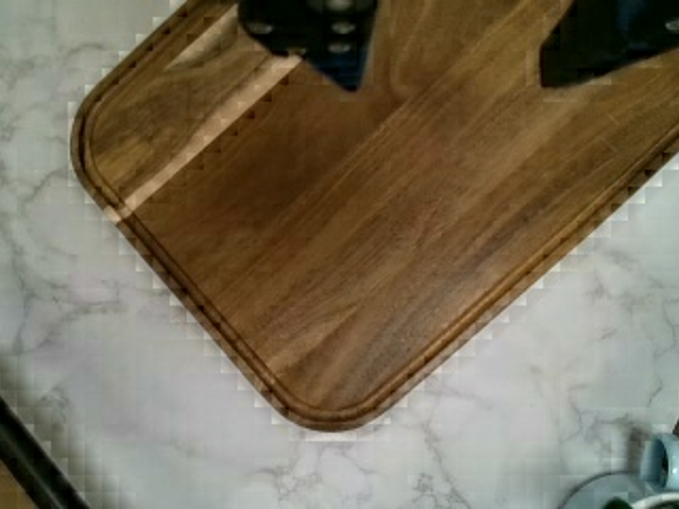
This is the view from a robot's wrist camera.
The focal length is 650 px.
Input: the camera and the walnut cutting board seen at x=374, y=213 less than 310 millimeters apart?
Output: No
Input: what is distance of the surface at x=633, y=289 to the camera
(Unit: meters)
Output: Somewhere near 0.456 meters.
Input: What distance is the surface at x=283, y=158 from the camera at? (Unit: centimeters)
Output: I'd estimate 46.0 centimeters.
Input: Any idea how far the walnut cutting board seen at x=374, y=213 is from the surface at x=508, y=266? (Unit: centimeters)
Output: I get 9.7 centimeters.
